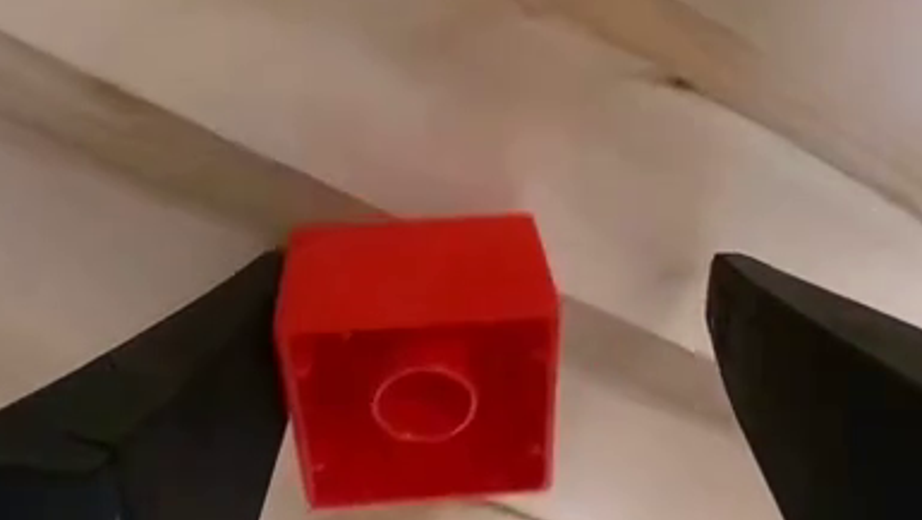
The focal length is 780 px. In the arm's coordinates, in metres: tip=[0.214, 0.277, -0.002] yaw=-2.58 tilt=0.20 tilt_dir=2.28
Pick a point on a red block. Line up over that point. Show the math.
Red block: at (417, 307)
Spot straight below the gripper: (516, 286)
Error right in the image ≈ -0.014 m
Error up in the image ≈ 0.009 m (measured parallel to the ground, though from here the point appears below the landing spot)
Image right, in the arm's axes = (cos(yaw), sin(yaw)) = (cos(-2.58), sin(-2.58)) = (-0.846, -0.533)
Image up, in the arm's axes = (-sin(yaw), cos(yaw)) = (0.533, -0.846)
Move = error right * image right + error up * image up = -0.014 * (-0.846, -0.533) + 0.009 * (0.533, -0.846) = (0.017, 0.000) m
New position = tip + move = (0.214, 0.277) + (0.017, 0.000) = (0.231, 0.277) m
Distance to move = sqrt(0.017^2 + 0.000^2) = 0.017 m
Lined up before moving (within 0.02 m)? 0.017 < 0.02, so yes
